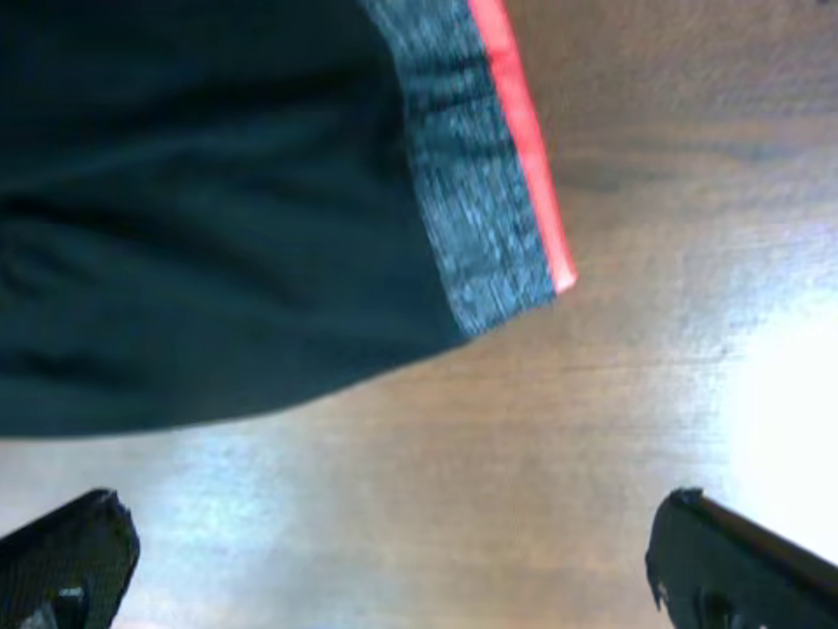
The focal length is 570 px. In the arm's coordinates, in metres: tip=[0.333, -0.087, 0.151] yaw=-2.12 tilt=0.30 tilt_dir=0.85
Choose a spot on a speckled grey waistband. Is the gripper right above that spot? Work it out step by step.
Speckled grey waistband: pixel (470, 182)
Going straight down, the gripper lands at: (490, 288)
Error right in the picture ~ -0.009 m
Error up in the picture ~ 0.036 m
Picture right, in the arm's axes = (cos(yaw), sin(yaw)) = (cos(-2.12), sin(-2.12)) = (-0.522, -0.853)
Picture up, in the arm's axes = (-sin(yaw), cos(yaw)) = (0.853, -0.522)
Move = error right * picture right + error up * picture up = -0.009 * (-0.522, -0.853) + 0.036 * (0.853, -0.522) = (0.035, -0.011) m
Goal = tip + move = (0.333, -0.087) + (0.035, -0.011) = (0.368, -0.098) m
Distance to move = sqrt(0.035**2 + (-0.011)**2) = 0.037 m
Lined up (within 0.02 m)? 0.037 >= 0.02, so no
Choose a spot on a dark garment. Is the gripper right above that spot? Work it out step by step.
Dark garment: pixel (203, 217)
Going straight down, the gripper lands at: (490, 288)
Error right in the picture ~ -0.128 m
Error up in the picture ~ 0.013 m
Picture right, in the arm's axes = (cos(yaw), sin(yaw)) = (cos(-2.12), sin(-2.12)) = (-0.522, -0.853)
Picture up, in the arm's axes = (-sin(yaw), cos(yaw)) = (0.853, -0.522)
Move = error right * picture right + error up * picture up = -0.128 * (-0.522, -0.853) + 0.013 * (0.853, -0.522) = (0.078, 0.102) m
Goal = tip + move = (0.333, -0.087) + (0.078, 0.102) = (0.411, 0.015) m
Distance to move = sqrt(0.078**2 + 0.102**2) = 0.128 m
Lined up (within 0.02 m)? 0.128 >= 0.02, so no
